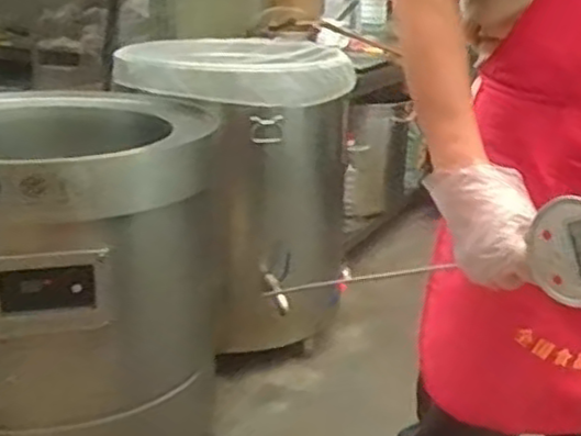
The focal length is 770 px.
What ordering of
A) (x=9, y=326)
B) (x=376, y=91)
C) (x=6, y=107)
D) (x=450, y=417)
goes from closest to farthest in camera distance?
(x=450, y=417) → (x=9, y=326) → (x=6, y=107) → (x=376, y=91)

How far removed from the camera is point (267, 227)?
2.075 metres

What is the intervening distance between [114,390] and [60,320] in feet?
0.637

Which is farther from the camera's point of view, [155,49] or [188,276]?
[155,49]

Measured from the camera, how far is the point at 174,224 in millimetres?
1523

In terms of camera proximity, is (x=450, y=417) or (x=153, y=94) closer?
(x=450, y=417)

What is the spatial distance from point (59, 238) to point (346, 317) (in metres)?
1.471

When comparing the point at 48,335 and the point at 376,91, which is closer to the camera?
the point at 48,335

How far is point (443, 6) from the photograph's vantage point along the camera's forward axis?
31.20 inches

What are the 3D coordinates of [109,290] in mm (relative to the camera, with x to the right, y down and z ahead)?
(-333, 135, 1471)

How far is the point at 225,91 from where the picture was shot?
6.622ft

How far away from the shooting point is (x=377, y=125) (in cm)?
293.0

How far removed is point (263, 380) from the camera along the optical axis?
220.4 cm

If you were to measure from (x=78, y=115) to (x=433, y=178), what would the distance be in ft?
4.461

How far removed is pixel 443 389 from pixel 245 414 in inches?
45.05

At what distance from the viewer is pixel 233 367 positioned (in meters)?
2.182

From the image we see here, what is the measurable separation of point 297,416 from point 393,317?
85.9 centimetres

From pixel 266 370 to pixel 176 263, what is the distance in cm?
80.1

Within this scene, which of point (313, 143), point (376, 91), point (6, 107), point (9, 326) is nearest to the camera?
point (9, 326)

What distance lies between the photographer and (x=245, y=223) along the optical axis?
6.668ft

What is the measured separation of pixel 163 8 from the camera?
95.92 inches

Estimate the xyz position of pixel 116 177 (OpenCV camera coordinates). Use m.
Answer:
(-0.302, -0.071, 1.390)

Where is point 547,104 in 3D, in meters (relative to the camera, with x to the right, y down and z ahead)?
(0.294, -0.130, 0.851)
